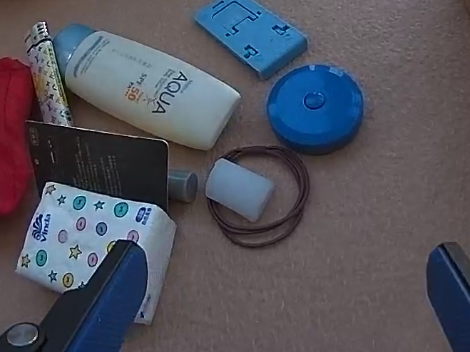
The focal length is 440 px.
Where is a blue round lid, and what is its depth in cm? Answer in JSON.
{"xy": [316, 107], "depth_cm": 22.2}
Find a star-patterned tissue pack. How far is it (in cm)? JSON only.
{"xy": [74, 226], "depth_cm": 19.1}
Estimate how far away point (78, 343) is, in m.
0.069
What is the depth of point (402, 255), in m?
0.190
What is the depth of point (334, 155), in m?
0.221
